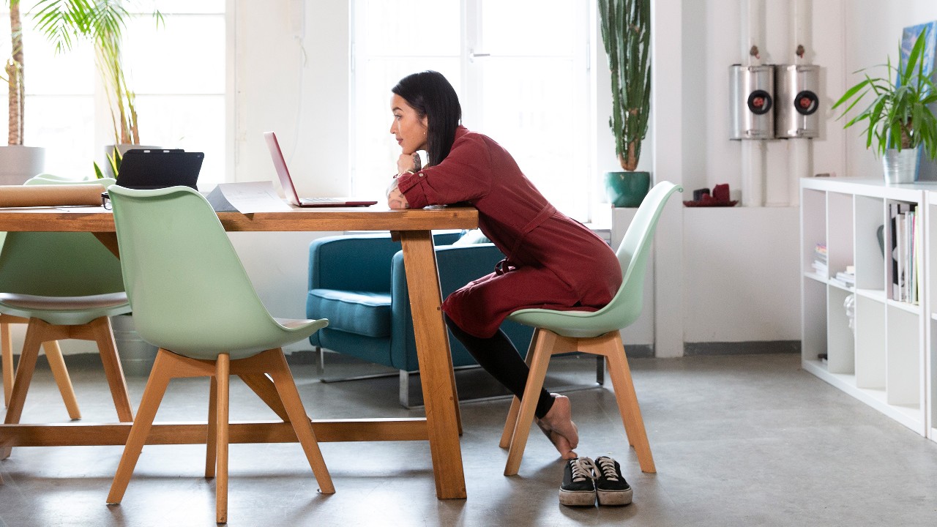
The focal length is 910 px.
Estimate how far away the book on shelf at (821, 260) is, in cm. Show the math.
Opposite edges: (818, 243), (821, 277)
True span parallel to the image plane: about 15.9 cm
Apparent span = sqrt((821 - 818)^2 + (277 - 243)^2) = 34 px
Depth = focal length * true span / apparent span = 910 * 15.9 / 34 = 425.6 cm
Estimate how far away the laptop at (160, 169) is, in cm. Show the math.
Opposite edges: (118, 168), (201, 169)
True span parallel to the image plane: about 23.9 cm
Apparent span = sqrt((201 - 118)^2 + (169 - 168)^2) = 83 px
Depth = focal length * true span / apparent span = 910 * 23.9 / 83 = 262.0 cm
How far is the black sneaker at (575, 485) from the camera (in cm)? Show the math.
Opposite edges: (579, 457), (579, 507)
True span parallel to the image plane: about 14.3 cm
Apparent span = 507 - 457 = 50 px
Depth = focal length * true span / apparent span = 910 * 14.3 / 50 = 260.3 cm
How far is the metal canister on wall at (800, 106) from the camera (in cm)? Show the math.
Opposite edges: (798, 64), (798, 138)
True span parallel to the image plane: about 39.7 cm
Apparent span = 138 - 64 = 74 px
Depth = focal length * true span / apparent span = 910 * 39.7 / 74 = 488.2 cm
